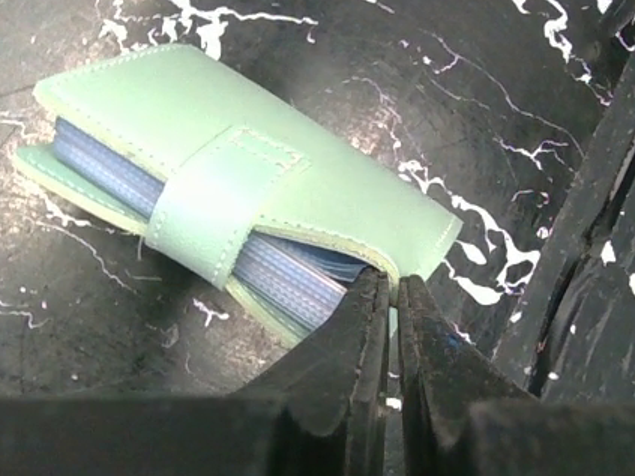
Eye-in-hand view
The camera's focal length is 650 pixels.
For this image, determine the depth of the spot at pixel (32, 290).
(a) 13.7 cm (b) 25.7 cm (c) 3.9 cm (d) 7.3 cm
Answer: b
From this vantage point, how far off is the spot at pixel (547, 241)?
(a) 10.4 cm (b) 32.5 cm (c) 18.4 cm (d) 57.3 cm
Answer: b
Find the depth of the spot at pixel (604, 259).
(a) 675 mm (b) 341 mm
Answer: b
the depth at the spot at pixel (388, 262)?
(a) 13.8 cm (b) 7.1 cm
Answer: a
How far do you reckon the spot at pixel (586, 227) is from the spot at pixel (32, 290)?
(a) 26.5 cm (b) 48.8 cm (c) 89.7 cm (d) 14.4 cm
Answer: a
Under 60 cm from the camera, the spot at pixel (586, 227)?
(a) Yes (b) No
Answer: a
